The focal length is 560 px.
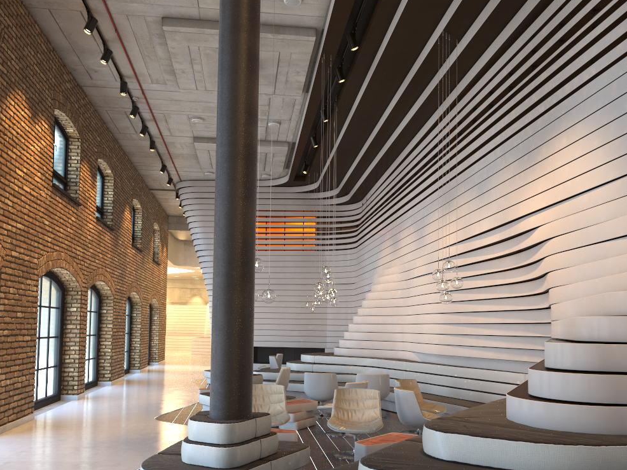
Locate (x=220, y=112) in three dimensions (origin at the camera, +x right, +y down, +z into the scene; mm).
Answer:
(-825, -1084, 5134)

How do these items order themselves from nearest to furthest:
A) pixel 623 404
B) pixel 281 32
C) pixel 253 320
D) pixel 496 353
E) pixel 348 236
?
pixel 623 404
pixel 253 320
pixel 496 353
pixel 281 32
pixel 348 236

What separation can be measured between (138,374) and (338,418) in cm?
1192

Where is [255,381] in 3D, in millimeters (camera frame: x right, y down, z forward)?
(-959, 2416, 9031)

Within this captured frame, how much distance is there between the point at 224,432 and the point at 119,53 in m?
7.67

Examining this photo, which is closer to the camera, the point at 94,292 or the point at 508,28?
the point at 508,28

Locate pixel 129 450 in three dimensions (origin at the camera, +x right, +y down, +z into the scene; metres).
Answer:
(-2.21, 2.58, 6.46)

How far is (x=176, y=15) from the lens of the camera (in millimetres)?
8771

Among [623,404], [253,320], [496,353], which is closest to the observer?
[623,404]

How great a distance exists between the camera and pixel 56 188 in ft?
31.8

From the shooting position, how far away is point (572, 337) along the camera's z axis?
417cm

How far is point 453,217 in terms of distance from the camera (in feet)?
29.7

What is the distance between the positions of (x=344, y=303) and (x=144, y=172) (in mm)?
7270

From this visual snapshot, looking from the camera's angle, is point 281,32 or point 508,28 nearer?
point 508,28

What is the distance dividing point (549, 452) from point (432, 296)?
23.1ft

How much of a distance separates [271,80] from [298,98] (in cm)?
94

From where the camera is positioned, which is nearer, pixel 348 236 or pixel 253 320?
pixel 253 320

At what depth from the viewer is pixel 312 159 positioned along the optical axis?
15.5m

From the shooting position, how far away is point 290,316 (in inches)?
685

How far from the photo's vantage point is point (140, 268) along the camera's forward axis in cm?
1758

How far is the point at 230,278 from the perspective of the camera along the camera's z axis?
4835 mm

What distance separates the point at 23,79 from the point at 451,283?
22.3 feet

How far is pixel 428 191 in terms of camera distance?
1038cm
